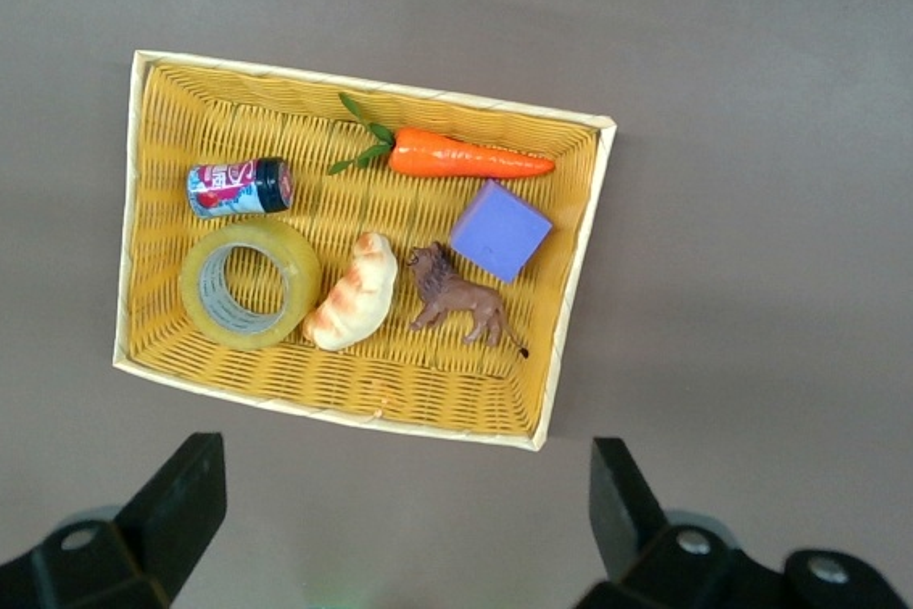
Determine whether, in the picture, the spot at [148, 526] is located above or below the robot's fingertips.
below
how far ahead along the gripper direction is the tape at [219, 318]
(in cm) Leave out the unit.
38.4
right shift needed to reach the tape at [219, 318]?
no
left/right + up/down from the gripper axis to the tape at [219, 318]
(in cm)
left 19.4 and down 6.8
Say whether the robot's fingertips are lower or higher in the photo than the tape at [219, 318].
lower
